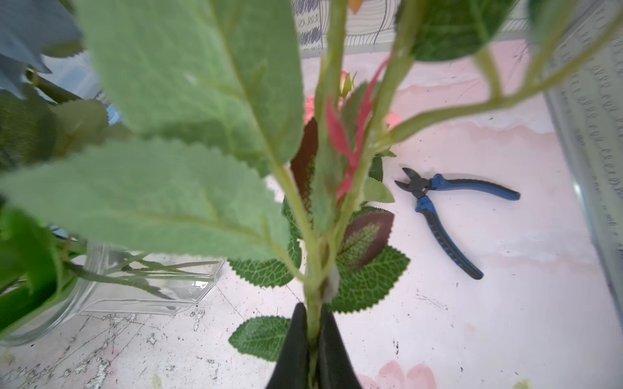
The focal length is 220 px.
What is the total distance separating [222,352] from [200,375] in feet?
0.118

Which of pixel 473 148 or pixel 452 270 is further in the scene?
pixel 473 148

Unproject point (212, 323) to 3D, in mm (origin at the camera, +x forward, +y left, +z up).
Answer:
(296, 130, -169)

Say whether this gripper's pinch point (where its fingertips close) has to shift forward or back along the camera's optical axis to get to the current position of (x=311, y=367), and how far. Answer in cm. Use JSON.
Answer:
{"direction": "back", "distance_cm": 2.2}

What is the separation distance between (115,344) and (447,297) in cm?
45.1

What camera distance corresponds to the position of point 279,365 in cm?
6.3

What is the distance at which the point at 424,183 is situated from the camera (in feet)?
0.976

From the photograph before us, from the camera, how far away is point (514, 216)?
0.949ft

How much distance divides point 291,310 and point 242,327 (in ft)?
0.663

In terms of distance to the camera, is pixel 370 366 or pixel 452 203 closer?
pixel 370 366

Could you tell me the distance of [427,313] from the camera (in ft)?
0.886

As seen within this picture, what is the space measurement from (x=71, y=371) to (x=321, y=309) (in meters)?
0.436

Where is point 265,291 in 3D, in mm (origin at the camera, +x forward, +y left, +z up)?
(299, 59, -130)

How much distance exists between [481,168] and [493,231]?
3.30 inches

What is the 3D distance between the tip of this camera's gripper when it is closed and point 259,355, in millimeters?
31

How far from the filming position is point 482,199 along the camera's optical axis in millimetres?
300

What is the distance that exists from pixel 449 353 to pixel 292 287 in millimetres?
200

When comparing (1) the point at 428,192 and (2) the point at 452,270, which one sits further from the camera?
(1) the point at 428,192

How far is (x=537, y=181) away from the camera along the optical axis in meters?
0.298

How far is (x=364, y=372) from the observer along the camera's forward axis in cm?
26.1

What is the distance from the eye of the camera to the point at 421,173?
0.319m

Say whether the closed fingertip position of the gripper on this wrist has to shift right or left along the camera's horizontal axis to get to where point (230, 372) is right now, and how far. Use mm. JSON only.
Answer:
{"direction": "left", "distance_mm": 99}

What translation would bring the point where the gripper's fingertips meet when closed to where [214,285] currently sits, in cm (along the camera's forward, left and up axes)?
(21.3, 13.4, -7.5)

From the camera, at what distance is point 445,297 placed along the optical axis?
27.3 centimetres

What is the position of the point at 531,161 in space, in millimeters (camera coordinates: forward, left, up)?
(307, -316, 37)
